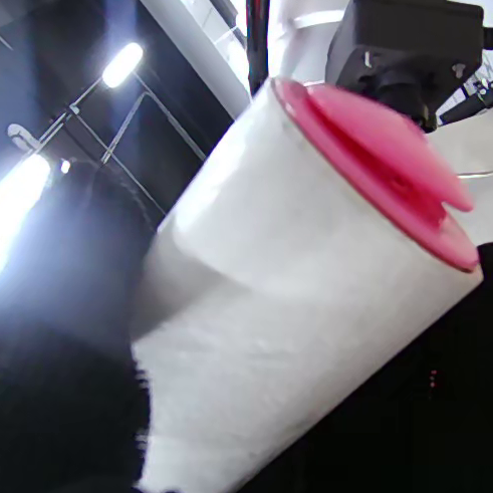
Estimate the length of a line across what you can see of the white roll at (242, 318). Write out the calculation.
Physical span ≈ 4.0 cm
Edges: (155, 239), (336, 403)
Span in the image = √((336 − 155)² + (403 − 239)²) = 244 px
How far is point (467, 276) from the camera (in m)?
0.082
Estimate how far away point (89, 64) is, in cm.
494.9
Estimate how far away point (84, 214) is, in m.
0.083
